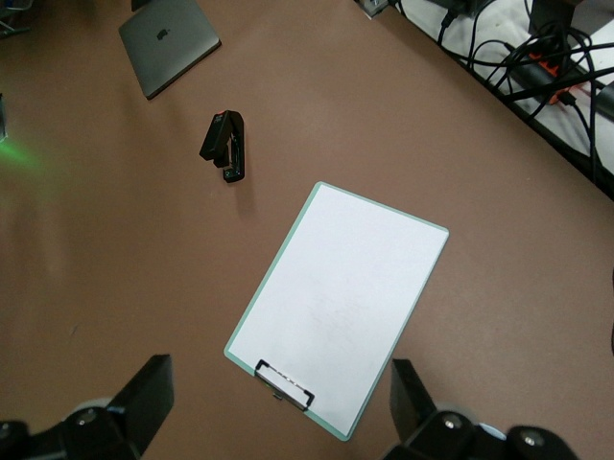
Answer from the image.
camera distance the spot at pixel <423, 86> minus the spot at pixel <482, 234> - 11 cm.
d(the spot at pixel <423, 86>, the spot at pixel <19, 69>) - 121 cm.
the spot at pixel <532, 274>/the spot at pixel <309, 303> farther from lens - The spot at pixel <309, 303>.
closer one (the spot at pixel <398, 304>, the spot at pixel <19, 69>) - The spot at pixel <398, 304>.
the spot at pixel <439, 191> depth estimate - 53 cm.
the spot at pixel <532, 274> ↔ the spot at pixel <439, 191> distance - 16 cm.
